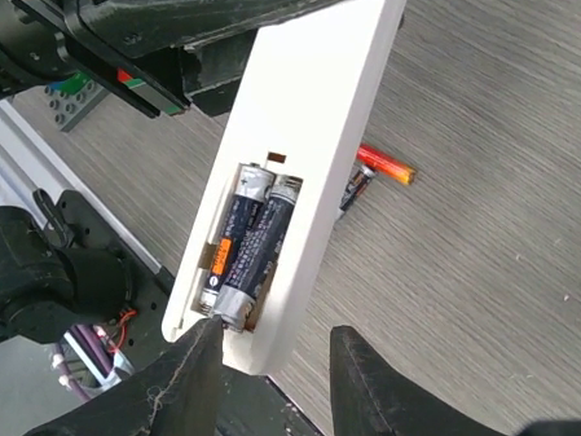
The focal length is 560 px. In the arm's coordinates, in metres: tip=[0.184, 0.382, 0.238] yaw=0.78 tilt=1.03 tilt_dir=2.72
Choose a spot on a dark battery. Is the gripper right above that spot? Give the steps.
Dark battery: pixel (260, 247)
Going straight down, the gripper lands at: (279, 334)
Error right in the picture: about -0.006 m
Error up in the picture: about 0.023 m
Picture right, in the arm's axes = (cos(yaw), sin(yaw)) = (cos(0.78), sin(0.78)) = (0.711, 0.703)
Picture up, in the arm's axes = (-sin(yaw), cos(yaw)) = (-0.703, 0.711)
Move = error right * picture right + error up * picture up = -0.006 * (0.711, 0.703) + 0.023 * (-0.703, 0.711) = (-0.020, 0.012) m
Goal = tip + move = (0.184, 0.382) + (-0.020, 0.012) = (0.164, 0.394) m
Length of the move = sqrt((-0.020)^2 + 0.012^2) = 0.023 m
Lined up (within 0.02 m)? 0.023 >= 0.02, so no
